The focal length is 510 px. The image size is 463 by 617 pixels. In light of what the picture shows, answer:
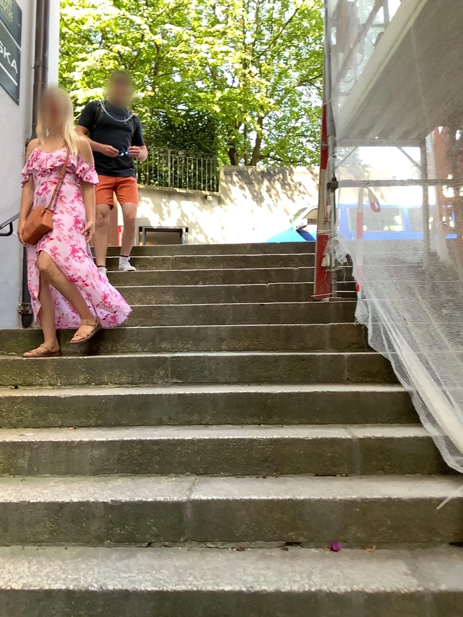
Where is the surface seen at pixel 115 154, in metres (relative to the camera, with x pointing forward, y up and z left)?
(4.26, 1.26, 0.97)

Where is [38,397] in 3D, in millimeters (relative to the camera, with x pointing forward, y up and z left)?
(2701, -478, 1018)

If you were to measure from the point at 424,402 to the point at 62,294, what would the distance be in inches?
84.2

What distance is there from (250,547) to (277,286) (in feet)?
7.96

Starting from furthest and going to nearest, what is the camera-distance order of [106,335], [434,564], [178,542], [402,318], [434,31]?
[106,335], [402,318], [434,31], [178,542], [434,564]

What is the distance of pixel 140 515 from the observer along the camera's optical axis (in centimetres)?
196

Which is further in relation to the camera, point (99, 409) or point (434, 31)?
point (99, 409)

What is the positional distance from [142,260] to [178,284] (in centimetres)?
62

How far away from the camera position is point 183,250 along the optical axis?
193 inches

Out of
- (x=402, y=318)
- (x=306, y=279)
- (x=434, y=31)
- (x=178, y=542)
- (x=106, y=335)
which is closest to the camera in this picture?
(x=178, y=542)

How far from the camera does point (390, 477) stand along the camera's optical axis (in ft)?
6.87

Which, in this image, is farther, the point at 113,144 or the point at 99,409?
the point at 113,144

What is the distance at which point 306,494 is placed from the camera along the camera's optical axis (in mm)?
1939

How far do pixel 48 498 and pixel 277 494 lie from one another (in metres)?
0.88

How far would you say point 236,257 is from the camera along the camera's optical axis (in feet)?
15.3

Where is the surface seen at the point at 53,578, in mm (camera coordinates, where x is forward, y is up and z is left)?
(1690, -893, 589)

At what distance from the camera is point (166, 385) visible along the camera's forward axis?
9.32ft

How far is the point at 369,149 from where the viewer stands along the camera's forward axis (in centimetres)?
300

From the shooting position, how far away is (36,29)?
157 inches

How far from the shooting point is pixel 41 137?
3230mm

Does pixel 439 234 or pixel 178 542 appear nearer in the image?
pixel 178 542

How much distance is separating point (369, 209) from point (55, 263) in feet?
6.10

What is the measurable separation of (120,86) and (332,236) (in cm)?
217
